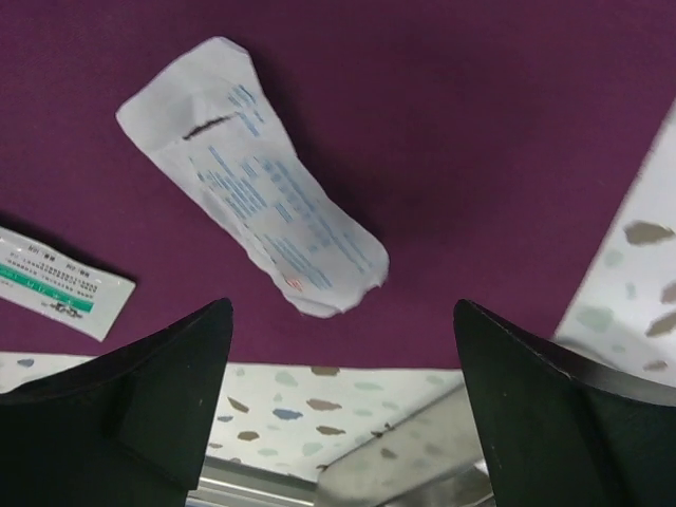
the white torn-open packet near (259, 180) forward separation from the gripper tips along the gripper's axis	0.032 m.
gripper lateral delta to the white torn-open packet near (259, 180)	0.029 m left.
